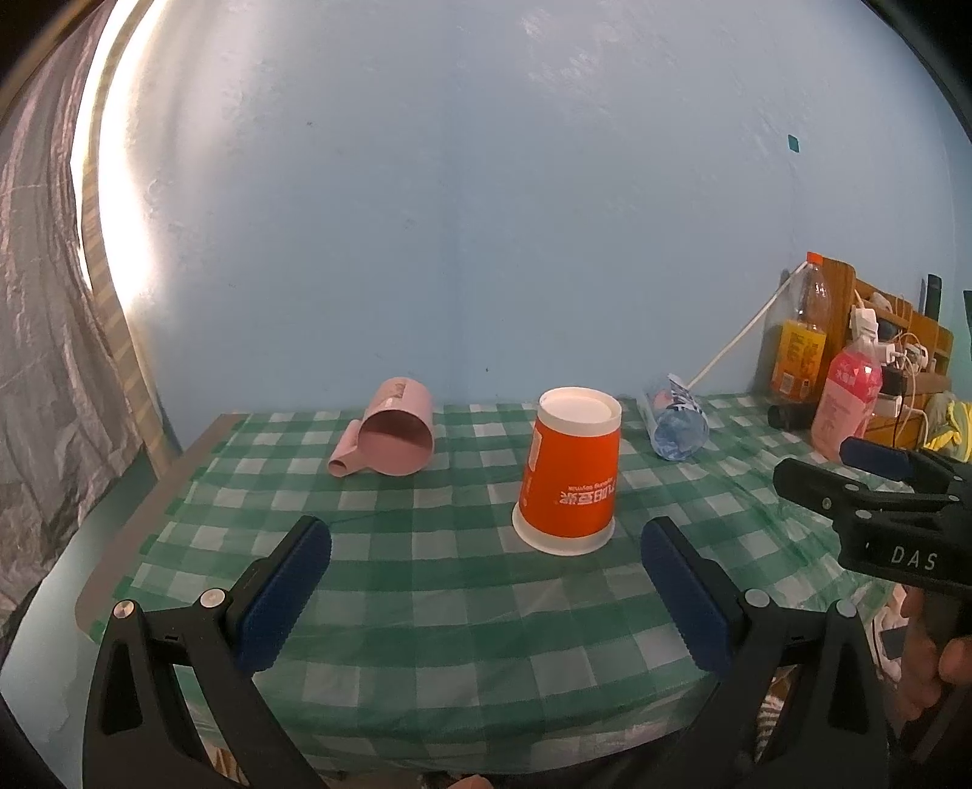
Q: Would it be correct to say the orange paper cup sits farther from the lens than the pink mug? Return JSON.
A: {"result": "no"}
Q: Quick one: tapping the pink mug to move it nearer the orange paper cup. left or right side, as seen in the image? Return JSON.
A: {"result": "left"}
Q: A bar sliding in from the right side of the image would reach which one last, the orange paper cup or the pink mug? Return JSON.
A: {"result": "the pink mug"}
